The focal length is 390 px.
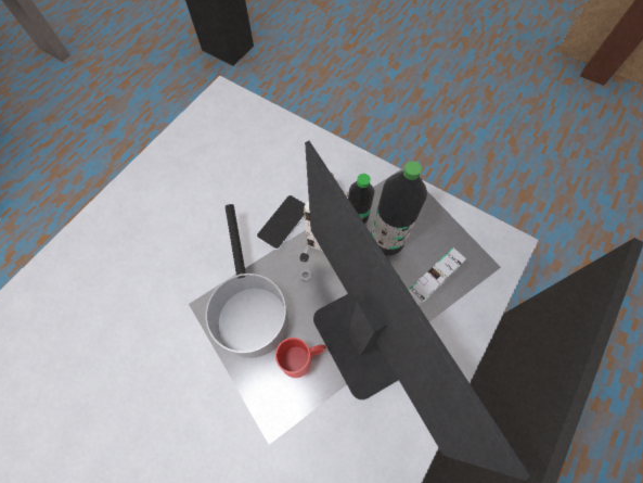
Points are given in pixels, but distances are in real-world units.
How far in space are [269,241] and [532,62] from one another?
1974 millimetres

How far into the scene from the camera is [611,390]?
4.777 ft

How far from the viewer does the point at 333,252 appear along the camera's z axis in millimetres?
761

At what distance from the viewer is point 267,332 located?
35.27 inches

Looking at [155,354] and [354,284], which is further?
[155,354]

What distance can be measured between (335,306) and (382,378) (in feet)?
0.61

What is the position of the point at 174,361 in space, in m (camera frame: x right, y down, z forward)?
(-0.332, 0.272, 0.875)

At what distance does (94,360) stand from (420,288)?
0.74 metres

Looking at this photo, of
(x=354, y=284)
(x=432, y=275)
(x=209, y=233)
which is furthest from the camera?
(x=209, y=233)

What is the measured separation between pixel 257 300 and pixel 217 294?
0.349 feet

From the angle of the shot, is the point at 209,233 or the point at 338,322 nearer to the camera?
the point at 338,322

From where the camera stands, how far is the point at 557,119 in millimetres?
1976

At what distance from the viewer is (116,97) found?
2.06 m

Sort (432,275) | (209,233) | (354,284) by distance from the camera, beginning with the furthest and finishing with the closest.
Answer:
1. (209,233)
2. (432,275)
3. (354,284)

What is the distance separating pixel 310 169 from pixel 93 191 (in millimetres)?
1585

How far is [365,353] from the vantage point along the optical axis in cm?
87.1

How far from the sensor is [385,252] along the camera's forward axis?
963 mm

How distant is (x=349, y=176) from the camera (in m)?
1.08

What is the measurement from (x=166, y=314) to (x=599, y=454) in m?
1.51

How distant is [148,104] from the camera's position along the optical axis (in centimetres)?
203.4

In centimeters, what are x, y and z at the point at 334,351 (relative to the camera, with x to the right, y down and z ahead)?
(2.9, 24.5, 87.3)

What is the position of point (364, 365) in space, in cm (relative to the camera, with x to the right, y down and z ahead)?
(9.5, 27.2, 86.0)
